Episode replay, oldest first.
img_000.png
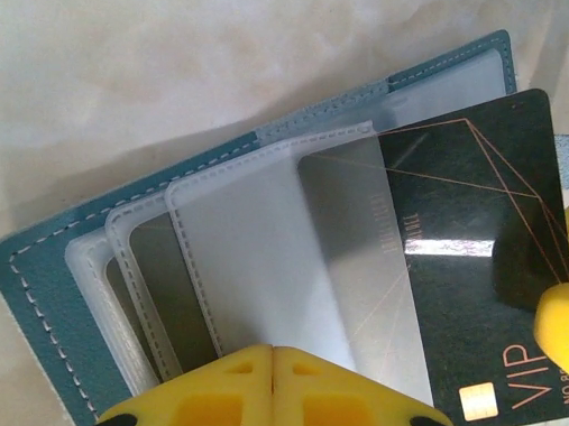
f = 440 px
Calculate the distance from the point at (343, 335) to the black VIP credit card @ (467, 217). Approx. 38 millimeters
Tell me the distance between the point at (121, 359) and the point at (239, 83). Approx. 63 millimeters
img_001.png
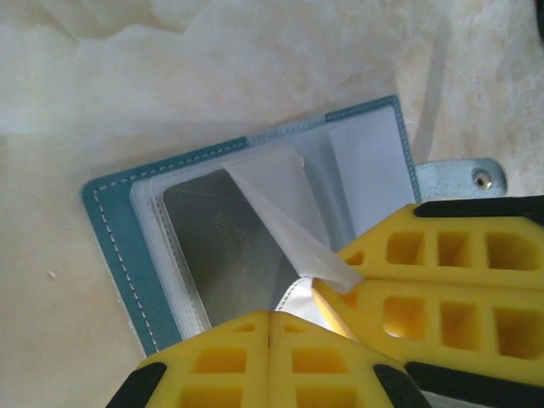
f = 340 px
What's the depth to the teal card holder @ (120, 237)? Approx. 96 millimeters
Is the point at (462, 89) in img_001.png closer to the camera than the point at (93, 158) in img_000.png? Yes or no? No
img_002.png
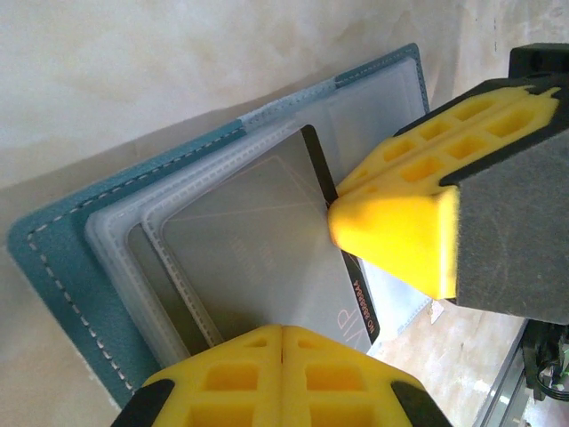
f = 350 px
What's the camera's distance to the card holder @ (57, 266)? Approx. 67 millimeters
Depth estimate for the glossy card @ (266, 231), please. Approx. 95 millimeters
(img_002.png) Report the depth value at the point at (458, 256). Approx. 85 millimeters
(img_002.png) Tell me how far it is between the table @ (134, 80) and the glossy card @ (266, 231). Approx. 49 millimeters
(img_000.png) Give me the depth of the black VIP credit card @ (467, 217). Approx. 97 millimeters
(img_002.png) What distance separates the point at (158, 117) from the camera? Approx. 84 millimeters
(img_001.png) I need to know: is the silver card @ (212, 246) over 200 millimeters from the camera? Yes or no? No
